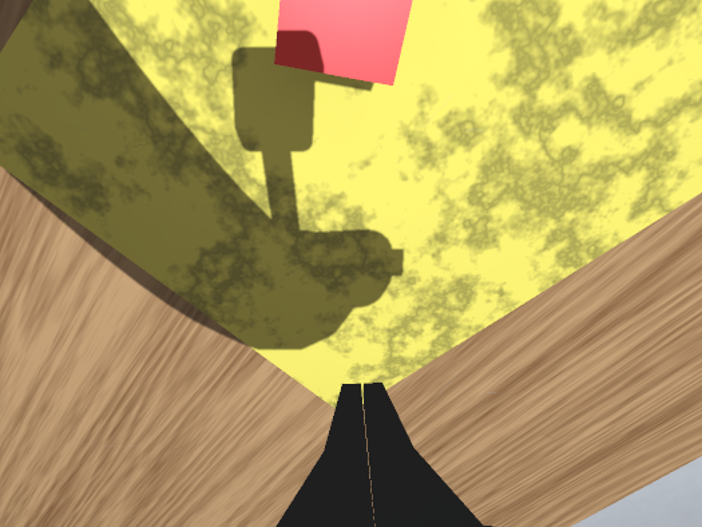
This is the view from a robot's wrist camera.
The range from the camera to the surface at (135, 294) is 270 mm.
The distance between the lens and the block located at (345, 12) is 158 mm.
From the viewpoint of this photo, the surface at (413, 245) is 265 mm away.
Measured from the camera, the surface at (658, 123) is 238 mm away.
From where the picture was taken, the surface at (63, 335) is about 282 mm away.
Of the two, the surface at (79, 321) and the surface at (544, 482), the farther is the surface at (544, 482).
The camera's distance to the surface at (250, 345) comes out to 298 mm.
